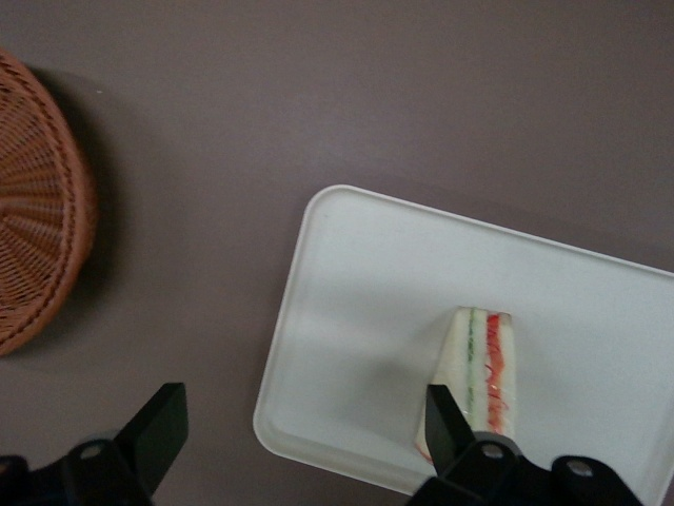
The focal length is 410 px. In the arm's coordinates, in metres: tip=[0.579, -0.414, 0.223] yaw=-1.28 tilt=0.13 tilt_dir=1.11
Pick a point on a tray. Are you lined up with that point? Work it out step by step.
Tray: pixel (358, 317)
Spot straight below the gripper: (347, 296)
Error right in the picture ~ 0.010 m
Error up in the picture ~ -0.021 m
Picture right, in the arm's axes = (cos(yaw), sin(yaw)) = (cos(-1.28), sin(-1.28)) = (0.287, -0.958)
Picture up, in the arm's axes = (-sin(yaw), cos(yaw)) = (0.958, 0.287)
Move = error right * picture right + error up * picture up = 0.010 * (0.287, -0.958) + (-0.021) * (0.958, 0.287) = (-0.017, -0.016) m
New position = tip + move = (0.579, -0.414) + (-0.017, -0.016) = (0.562, -0.430) m
Length of the move = sqrt((-0.017)**2 + (-0.016)**2) = 0.023 m
Lined up (within 0.02 m)? 0.023 >= 0.02, so no
